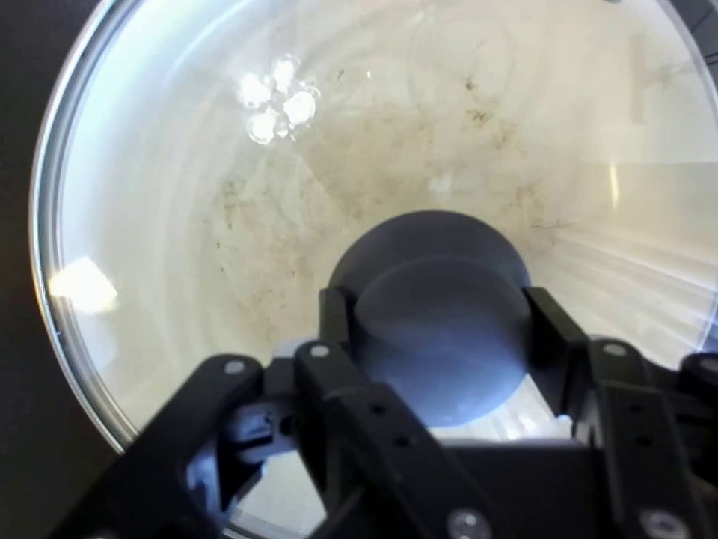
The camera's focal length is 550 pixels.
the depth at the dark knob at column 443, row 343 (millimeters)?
Maybe 150 mm.

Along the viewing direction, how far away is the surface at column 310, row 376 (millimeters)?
114 mm.

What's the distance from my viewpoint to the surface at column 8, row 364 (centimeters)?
That's 30.7 cm.

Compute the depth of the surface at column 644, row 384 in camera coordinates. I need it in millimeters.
Approximately 116 mm.

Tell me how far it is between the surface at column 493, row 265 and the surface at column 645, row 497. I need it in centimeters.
Approximately 9.3 cm.

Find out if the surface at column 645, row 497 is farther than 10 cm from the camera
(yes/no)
No.

